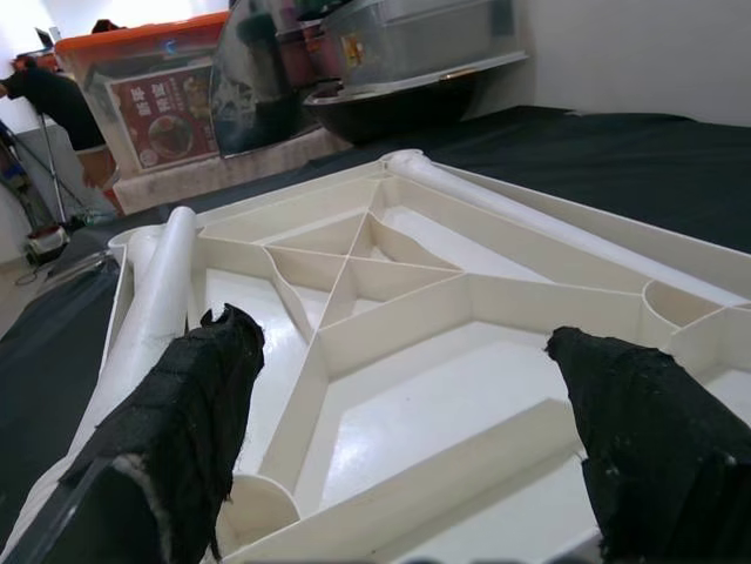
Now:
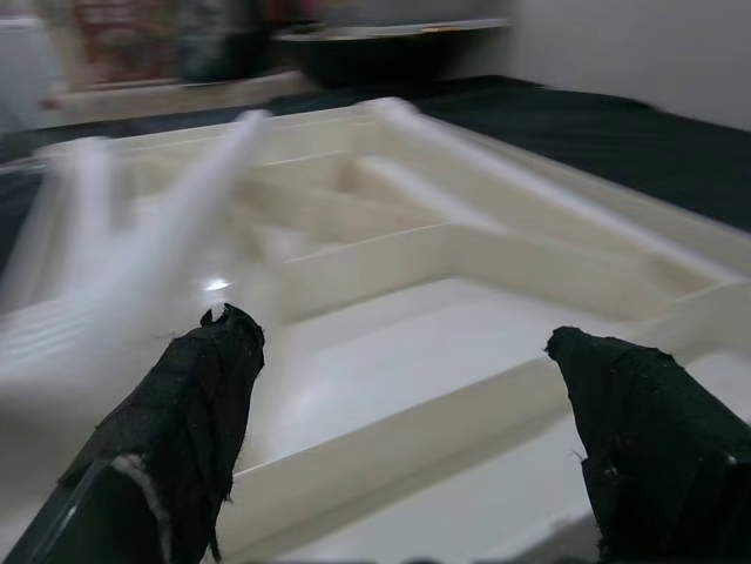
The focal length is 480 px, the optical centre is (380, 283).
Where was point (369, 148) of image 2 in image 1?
[392, 201]
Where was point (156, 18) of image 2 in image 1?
[196, 102]
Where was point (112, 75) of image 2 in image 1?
[160, 158]
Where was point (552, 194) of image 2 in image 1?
[563, 232]
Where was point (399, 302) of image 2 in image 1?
[424, 353]
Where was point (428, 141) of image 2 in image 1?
[446, 190]
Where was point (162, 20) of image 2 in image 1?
[201, 103]
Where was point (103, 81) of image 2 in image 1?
[153, 165]
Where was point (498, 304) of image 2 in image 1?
[517, 347]
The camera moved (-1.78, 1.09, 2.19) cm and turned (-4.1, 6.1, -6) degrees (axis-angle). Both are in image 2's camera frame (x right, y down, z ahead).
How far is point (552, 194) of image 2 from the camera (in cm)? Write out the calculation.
In image 1: (563, 232)
Lens distortion: small
Without the rotation = (563, 232) rotated by (4.1, -6.1, 6) degrees = (514, 216)
Shift in x = 514 - 552 = -38 px
Pixels from centre = 514 - 380 = 134 px
Depth = (focal length * move right - pixels from centre * move ahead) / shift = (480 * (-1.78) - 134 * 2.19) / (-38) = (-854.4 - 293.46) / (-38) = -1147.86 / (-38) = 30.2 cm
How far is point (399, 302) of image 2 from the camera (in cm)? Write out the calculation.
In image 1: (424, 353)
Lens distortion: small
Without the rotation = (424, 353) rotated by (4.1, -6.1, 6) degrees = (367, 320)
Shift in x = 367 - 399 = -32 px
Pixels from centre = 367 - 380 = -13 px
Depth = (focal length * move right - pixels from centre * move ahead) / shift = (480 * (-1.78) - (-13) * 2.19) / (-32) = (-854.4 - (-28.47)) / (-32) = -825.93 / (-32) = 25.8 cm
